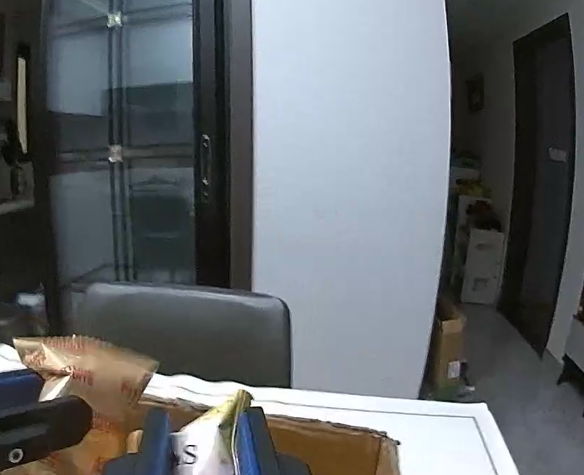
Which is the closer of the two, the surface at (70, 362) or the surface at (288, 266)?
the surface at (70, 362)
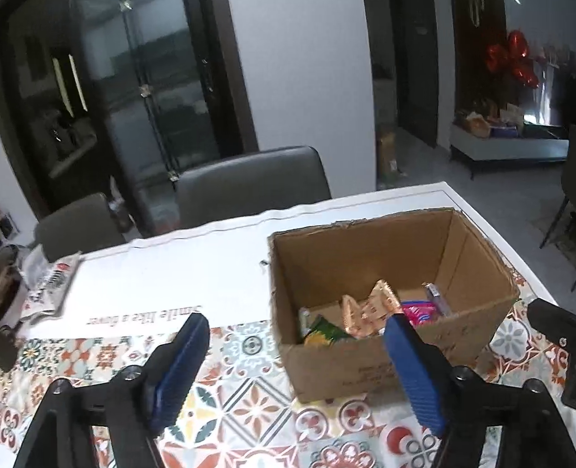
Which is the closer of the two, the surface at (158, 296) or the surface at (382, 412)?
the surface at (382, 412)
